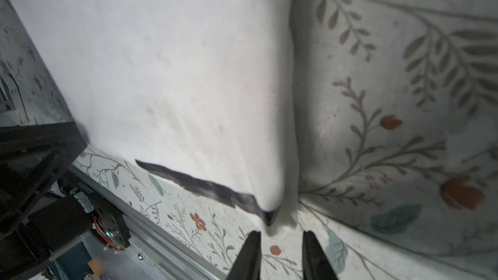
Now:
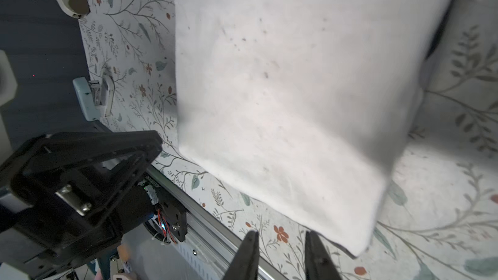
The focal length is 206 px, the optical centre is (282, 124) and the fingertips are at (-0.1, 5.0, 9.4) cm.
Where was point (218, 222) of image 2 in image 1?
[149, 220]
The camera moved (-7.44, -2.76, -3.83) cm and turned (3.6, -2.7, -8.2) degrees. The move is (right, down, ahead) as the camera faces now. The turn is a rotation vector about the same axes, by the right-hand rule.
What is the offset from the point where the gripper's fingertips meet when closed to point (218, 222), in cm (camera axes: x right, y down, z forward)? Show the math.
Same point in image 1: (149, 220)
Lens distortion: small
With the camera's turn undone = (149, 220) rotated by (-3.6, 2.7, 8.2) degrees = (146, 213)
Disparity in x = 146 − 218 = -72 px
Pixels from centre = 146 − 282 = -136 px
Depth = (focal length × move right − pixels from centre × move ahead) / disparity = (206 × (-7.44) − (-136) × (-3.83)) / (-72) = (-1532.64 − 520.88) / (-72) = -2053.52 / (-72) = 28.5 cm
Right of the camera ≈ -8.8 cm
Down from the camera ≈ 12.7 cm
Offset = (right, down, depth) − fingertips = (-8.8, 12.7, 28.5) − (-0.1, 5.0, 9.4) = (-8.7, 7.7, 19.1) cm
Would the fingertips close on that exact spot? no
